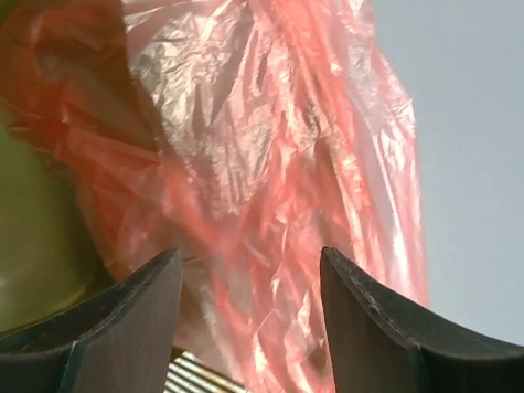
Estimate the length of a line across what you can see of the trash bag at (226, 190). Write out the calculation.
True size ≈ 15.7 cm
Endpoints: (111, 273), (392, 73)
Apparent size = sqrt((392 - 111)^2 + (273 - 73)^2) = 345 px
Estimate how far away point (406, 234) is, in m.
0.185
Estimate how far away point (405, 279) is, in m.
0.185
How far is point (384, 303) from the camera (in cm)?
9.6
